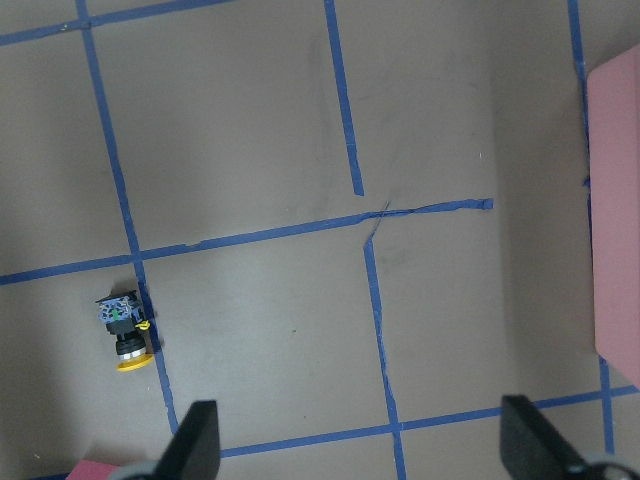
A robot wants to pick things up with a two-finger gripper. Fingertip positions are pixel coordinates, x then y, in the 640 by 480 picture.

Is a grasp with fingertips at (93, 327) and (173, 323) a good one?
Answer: Yes

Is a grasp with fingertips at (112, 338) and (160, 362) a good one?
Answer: Yes

